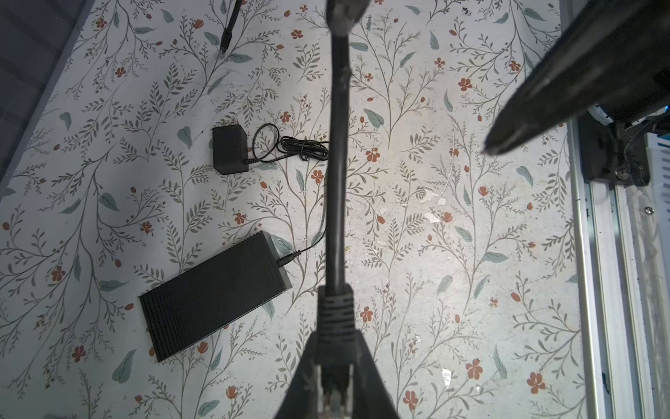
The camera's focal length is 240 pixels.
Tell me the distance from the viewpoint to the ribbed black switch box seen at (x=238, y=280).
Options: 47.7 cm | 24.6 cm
24.6 cm
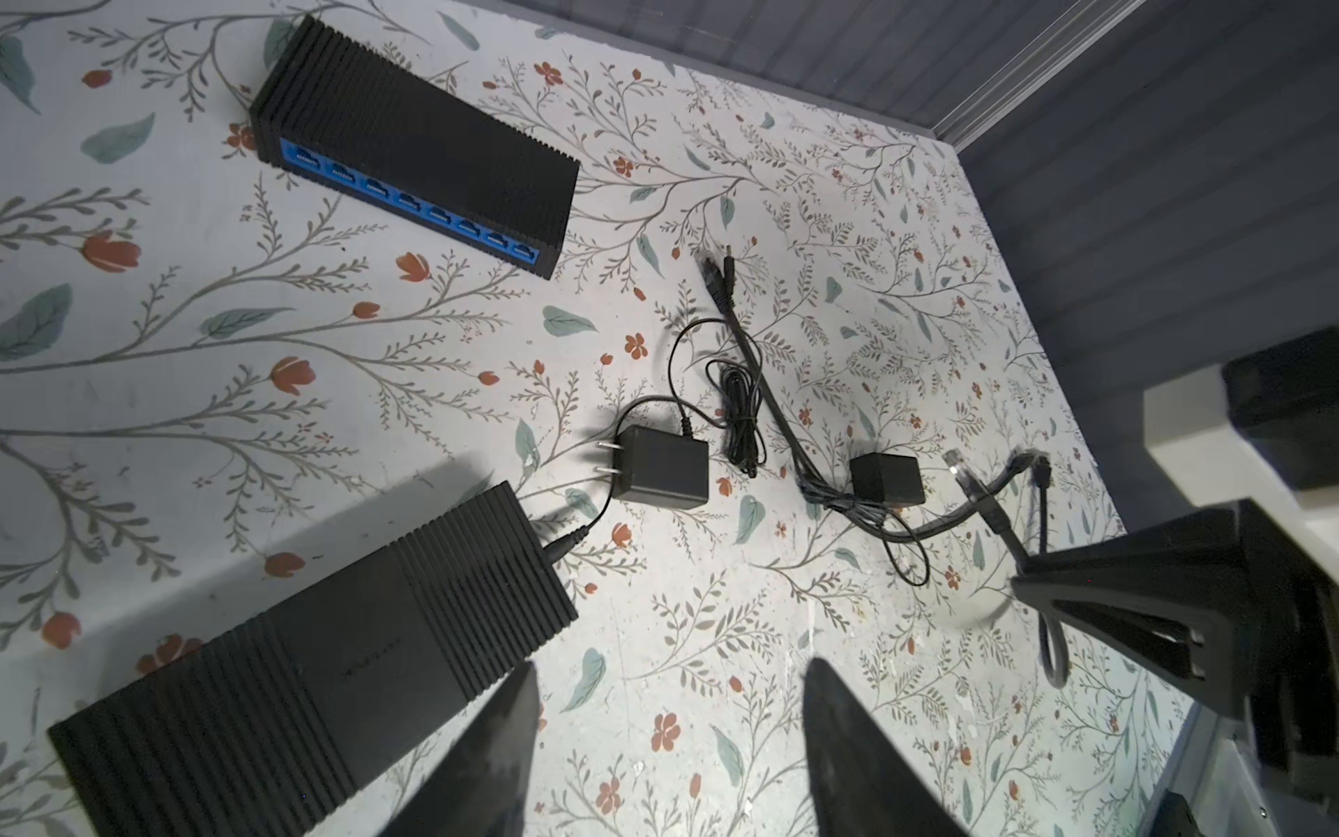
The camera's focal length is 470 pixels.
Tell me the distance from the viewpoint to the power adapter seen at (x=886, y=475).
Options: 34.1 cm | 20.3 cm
34.1 cm
